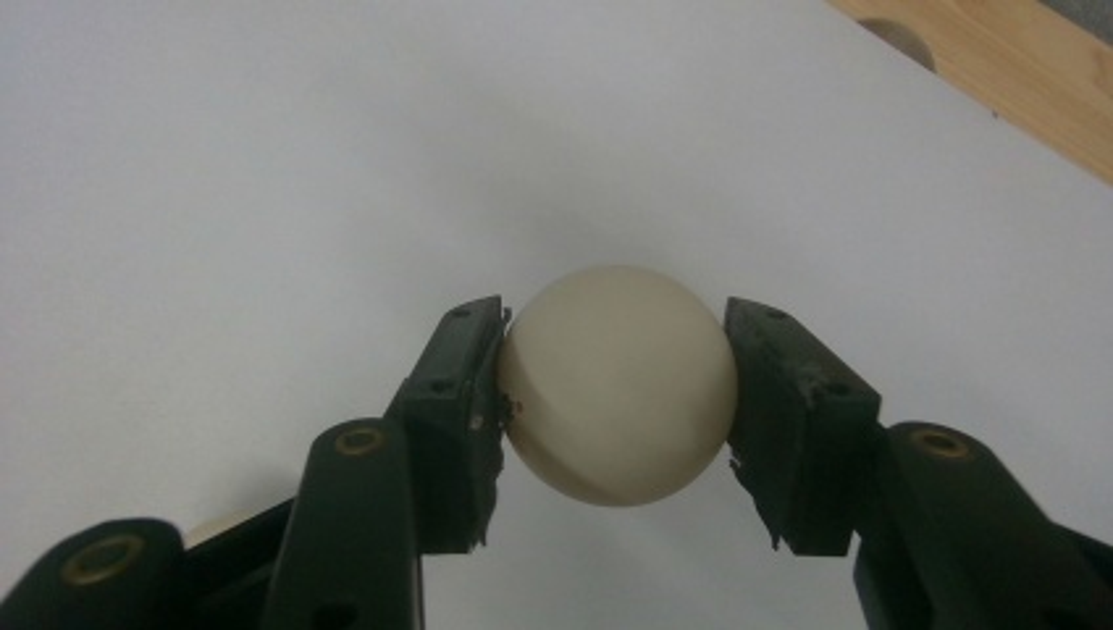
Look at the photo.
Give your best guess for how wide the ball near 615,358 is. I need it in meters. About 0.037 meters
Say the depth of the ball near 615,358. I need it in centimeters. About 8.7 centimeters
